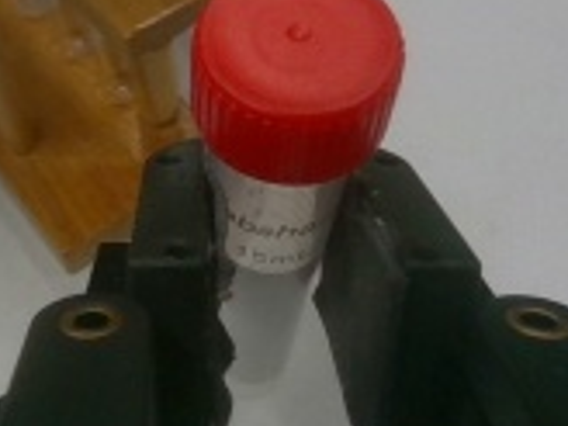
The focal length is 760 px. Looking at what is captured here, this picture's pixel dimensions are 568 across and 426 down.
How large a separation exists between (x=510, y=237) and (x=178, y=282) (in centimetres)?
20.2

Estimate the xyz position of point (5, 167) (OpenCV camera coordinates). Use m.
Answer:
(-0.093, -0.015, 0.242)

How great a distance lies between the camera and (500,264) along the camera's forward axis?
0.25 meters

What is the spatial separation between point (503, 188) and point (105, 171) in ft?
0.45

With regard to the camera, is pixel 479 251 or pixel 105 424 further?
pixel 479 251

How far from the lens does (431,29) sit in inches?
12.28

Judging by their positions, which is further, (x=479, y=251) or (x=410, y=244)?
(x=479, y=251)

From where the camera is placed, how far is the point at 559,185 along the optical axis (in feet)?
0.89

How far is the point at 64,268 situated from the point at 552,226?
161 millimetres

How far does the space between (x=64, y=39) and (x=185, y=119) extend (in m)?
0.07

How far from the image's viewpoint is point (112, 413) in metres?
0.06

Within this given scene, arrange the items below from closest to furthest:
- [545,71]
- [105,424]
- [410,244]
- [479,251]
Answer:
1. [105,424]
2. [410,244]
3. [479,251]
4. [545,71]

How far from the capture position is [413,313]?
77 mm

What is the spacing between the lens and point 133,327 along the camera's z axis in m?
0.07

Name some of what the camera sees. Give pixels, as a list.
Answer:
- red-capped tube (292,157)

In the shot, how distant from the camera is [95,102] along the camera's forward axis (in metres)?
0.26

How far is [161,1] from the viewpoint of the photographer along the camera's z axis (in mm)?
188

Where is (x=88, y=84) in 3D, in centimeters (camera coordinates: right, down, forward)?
(-7.1, -4.6, 26.4)
